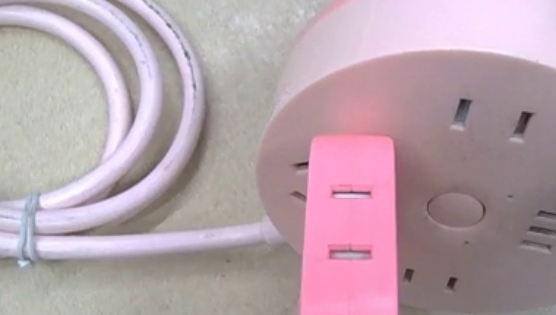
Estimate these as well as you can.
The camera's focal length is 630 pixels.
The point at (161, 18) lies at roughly 23.7cm from the camera.
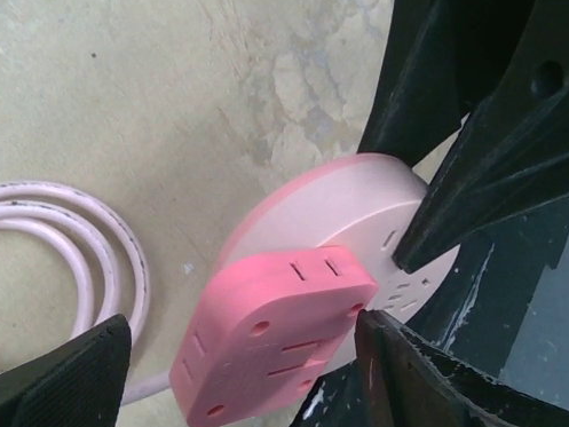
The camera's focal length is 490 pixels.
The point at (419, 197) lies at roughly 16.1cm from the camera.
